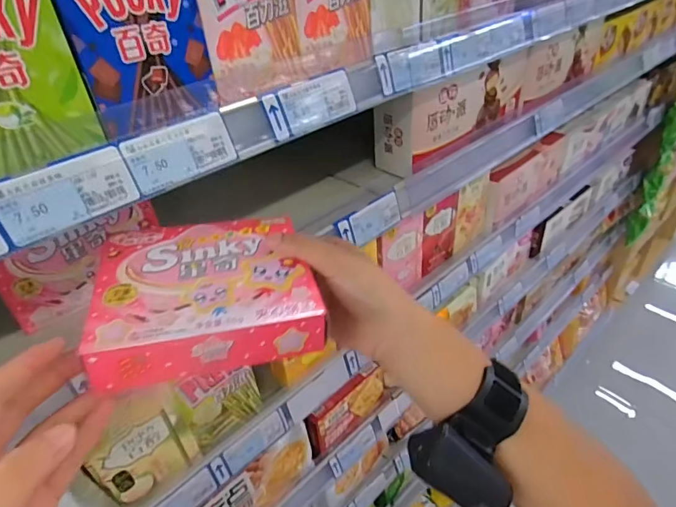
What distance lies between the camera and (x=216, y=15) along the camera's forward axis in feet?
1.012

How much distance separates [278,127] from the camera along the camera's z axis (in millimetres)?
357

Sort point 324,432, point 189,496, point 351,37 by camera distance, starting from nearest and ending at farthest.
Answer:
point 351,37, point 189,496, point 324,432

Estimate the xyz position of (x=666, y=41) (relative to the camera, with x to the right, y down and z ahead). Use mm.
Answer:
(779, -502, 1048)

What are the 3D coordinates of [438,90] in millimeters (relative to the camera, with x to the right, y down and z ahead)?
(121, -196, 535)

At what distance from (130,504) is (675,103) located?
5.201 ft

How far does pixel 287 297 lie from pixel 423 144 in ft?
1.155

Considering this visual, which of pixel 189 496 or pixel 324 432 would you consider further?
pixel 324 432

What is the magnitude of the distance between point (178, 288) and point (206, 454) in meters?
0.301

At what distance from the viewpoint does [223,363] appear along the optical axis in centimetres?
26.5

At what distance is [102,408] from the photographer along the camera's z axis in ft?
0.820

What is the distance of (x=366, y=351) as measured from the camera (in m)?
0.319

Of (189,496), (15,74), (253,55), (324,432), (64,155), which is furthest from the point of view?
(324,432)

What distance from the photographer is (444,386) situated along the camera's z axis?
0.303 m

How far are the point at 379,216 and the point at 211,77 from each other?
0.248 metres

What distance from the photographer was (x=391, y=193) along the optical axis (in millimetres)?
519

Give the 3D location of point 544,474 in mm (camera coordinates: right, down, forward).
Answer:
(140, 150, 300)

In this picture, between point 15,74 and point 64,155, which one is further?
point 64,155

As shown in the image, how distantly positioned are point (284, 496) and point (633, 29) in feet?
3.598

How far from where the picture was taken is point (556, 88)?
73.9cm

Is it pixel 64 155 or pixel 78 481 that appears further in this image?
pixel 78 481

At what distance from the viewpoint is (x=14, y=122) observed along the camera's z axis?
251 mm

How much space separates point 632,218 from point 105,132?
167.7cm
